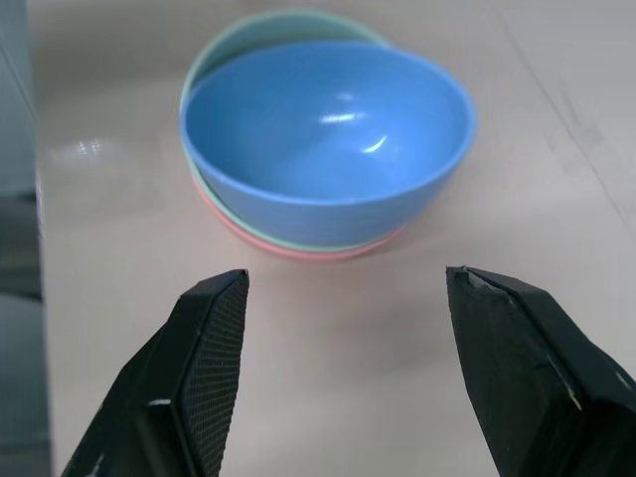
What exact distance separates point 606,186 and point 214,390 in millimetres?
349

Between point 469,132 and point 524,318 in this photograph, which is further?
point 469,132

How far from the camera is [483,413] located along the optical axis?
0.259 ft

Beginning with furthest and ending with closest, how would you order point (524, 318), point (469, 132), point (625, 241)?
point (625, 241) → point (469, 132) → point (524, 318)

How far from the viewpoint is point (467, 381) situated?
0.089 metres

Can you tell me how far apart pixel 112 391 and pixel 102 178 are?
0.217 meters

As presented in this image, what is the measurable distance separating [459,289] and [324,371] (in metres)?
0.123

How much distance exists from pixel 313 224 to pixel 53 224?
163 millimetres

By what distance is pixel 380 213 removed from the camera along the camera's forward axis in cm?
17.9

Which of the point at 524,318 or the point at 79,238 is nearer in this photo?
the point at 524,318

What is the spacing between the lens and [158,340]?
66mm

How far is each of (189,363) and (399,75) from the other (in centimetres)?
21.9

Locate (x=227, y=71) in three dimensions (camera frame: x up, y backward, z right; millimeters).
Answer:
(92, -214, -47)

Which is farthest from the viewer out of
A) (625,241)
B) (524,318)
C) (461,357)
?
(625,241)

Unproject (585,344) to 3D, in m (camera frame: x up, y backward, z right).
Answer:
(-0.017, -0.063, 0.045)

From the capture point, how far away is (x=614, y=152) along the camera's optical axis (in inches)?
12.56

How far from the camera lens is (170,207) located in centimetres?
24.1

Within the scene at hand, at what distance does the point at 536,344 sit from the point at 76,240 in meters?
0.239

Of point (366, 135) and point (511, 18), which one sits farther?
point (511, 18)

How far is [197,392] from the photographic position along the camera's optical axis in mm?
63

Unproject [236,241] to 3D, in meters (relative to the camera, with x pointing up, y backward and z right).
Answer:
(-0.002, -0.237, -0.046)

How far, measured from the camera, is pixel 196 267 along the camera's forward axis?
0.228 meters

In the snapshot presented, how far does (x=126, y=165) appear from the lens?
248mm
